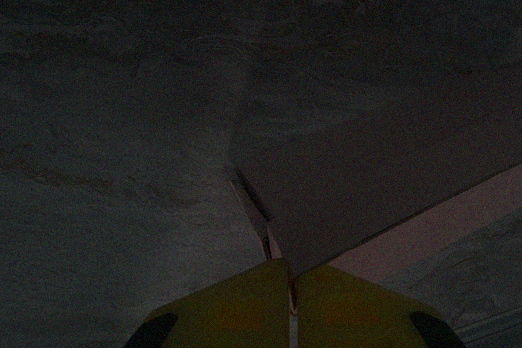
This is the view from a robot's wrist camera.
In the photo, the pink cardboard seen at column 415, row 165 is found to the right of the gripper.
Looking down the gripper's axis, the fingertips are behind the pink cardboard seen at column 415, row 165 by 4.6 centimetres.
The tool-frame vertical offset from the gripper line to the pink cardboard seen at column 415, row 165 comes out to 1.0 centimetres up.
